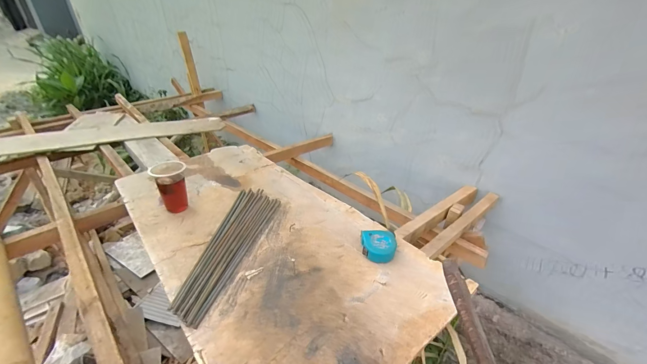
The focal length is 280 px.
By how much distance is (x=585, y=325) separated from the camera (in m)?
1.03

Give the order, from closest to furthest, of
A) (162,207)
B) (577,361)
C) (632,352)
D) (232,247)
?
(232,247) < (162,207) < (632,352) < (577,361)

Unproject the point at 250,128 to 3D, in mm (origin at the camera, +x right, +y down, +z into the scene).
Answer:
(-560, -412, 2168)

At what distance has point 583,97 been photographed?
0.82m

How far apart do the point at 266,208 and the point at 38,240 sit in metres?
0.69

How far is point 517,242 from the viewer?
110.2 cm

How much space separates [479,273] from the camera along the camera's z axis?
1.26 metres

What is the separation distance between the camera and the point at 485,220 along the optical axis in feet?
3.68

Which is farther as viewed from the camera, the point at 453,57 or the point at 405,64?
the point at 405,64

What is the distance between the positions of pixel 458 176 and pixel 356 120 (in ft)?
1.82

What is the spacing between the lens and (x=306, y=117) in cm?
174.2

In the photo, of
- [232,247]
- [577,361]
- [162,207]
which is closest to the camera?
[232,247]

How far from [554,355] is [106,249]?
8.668ft

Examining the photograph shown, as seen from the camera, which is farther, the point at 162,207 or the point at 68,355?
the point at 68,355

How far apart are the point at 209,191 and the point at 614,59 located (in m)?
1.20

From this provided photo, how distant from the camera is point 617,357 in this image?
3.283 ft

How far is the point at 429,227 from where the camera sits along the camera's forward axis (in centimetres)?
95.4

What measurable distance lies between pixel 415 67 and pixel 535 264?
890mm

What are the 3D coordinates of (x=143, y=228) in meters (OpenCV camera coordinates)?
(-0.475, 0.122, 0.747)

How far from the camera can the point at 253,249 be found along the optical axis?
2.254ft

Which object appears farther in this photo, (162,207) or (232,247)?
(162,207)

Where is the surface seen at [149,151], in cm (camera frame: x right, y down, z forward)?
(-73.7, -12.9, 119.9)

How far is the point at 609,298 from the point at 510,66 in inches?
33.06
